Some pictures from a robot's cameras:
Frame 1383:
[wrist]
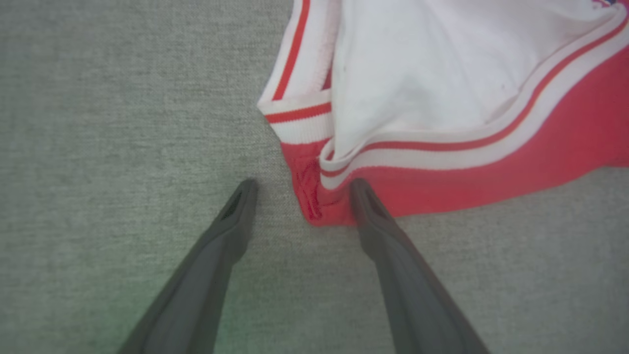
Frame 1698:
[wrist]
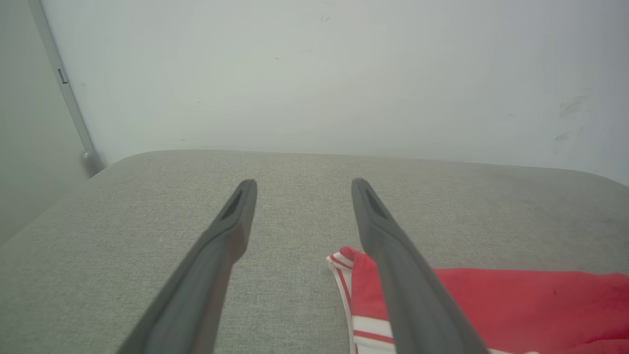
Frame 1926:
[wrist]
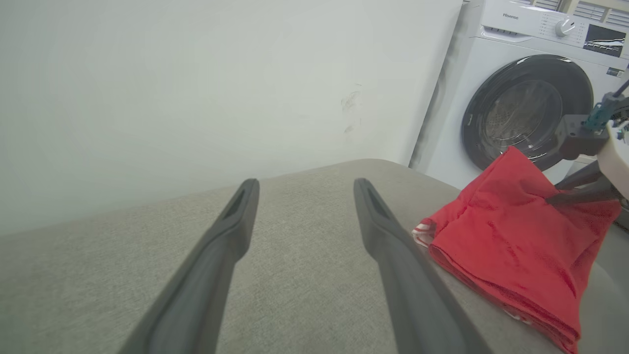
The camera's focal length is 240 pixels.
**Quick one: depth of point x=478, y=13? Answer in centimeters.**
84.1 centimetres.

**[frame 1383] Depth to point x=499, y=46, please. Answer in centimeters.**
10.8 centimetres.

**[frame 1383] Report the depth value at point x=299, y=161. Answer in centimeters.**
9.5 centimetres.

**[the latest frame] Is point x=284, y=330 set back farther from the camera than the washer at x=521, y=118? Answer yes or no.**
No.

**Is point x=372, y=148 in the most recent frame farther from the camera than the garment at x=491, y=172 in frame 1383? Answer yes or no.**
Yes.

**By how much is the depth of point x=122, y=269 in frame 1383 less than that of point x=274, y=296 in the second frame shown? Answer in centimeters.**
12.9 centimetres.

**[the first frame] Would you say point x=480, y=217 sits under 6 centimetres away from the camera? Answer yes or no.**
No.

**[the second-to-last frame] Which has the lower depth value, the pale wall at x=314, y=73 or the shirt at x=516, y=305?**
The shirt.

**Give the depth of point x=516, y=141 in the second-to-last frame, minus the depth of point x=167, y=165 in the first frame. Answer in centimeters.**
61.6 centimetres.

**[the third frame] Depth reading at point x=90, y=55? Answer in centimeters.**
36.2 centimetres.

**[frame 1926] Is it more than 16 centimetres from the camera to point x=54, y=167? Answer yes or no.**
Yes.

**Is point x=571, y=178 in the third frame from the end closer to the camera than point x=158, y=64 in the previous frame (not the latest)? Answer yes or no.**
Yes.

